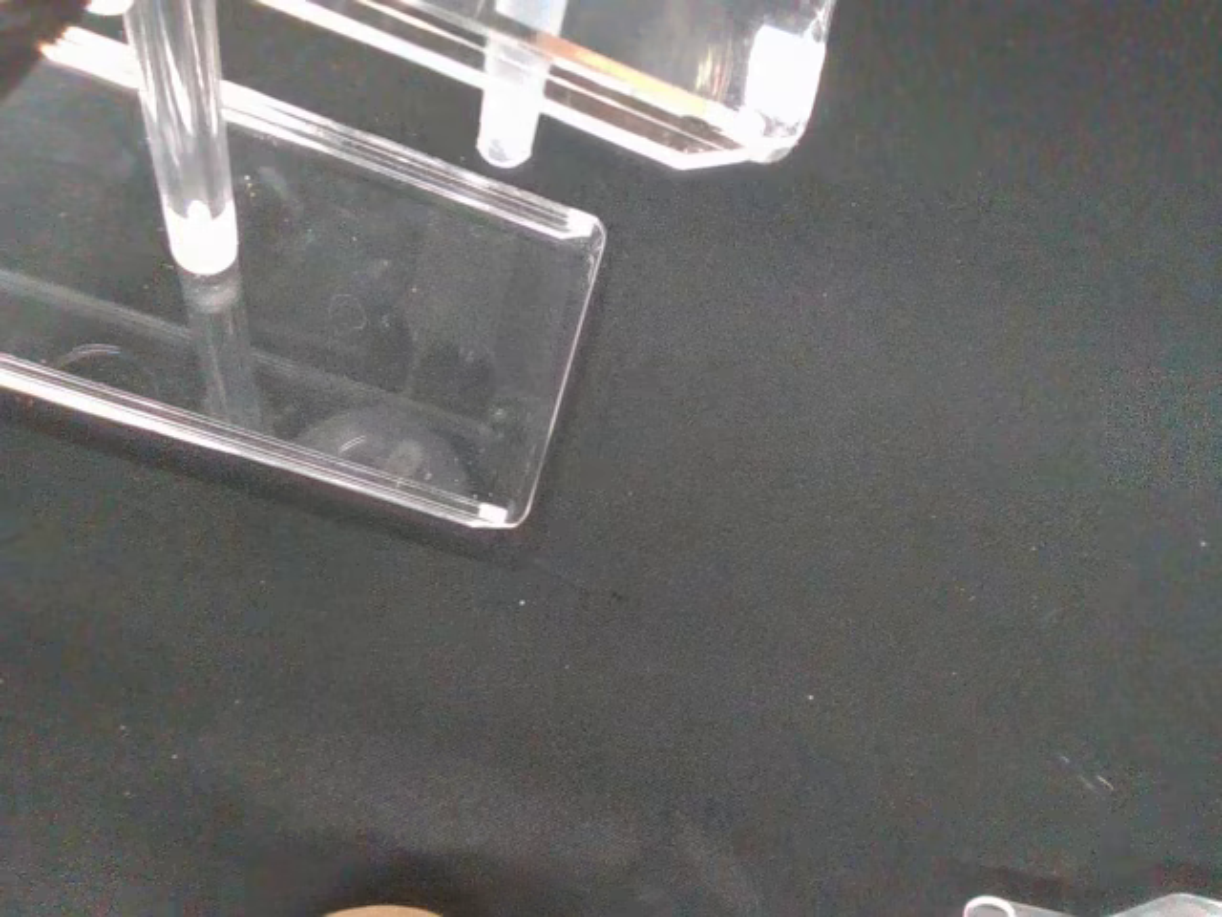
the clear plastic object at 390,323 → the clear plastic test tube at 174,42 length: 108 mm
